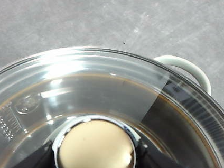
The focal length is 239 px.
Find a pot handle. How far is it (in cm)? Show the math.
Pixel: (187, 67)
Endpoints: (164, 55), (210, 84)
Size in the image = sqrt((210 - 164)^2 + (84 - 55)^2) = 54 px
Actual size ≈ 5.3 cm
Distance from the camera = focal length * actual size / size in the image = 239 * 5.3 / 54 = 23.5 cm
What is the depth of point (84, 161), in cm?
11.2
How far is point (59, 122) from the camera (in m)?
0.240
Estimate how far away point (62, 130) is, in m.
0.123
